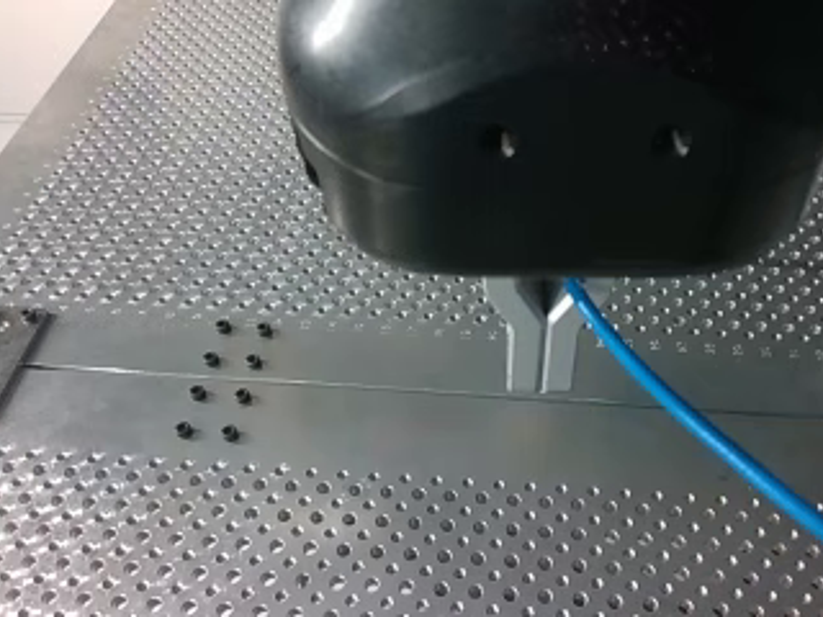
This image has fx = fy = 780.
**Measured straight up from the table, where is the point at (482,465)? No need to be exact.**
Measured up from the table, the point at (482,465) is at 0 millimetres.

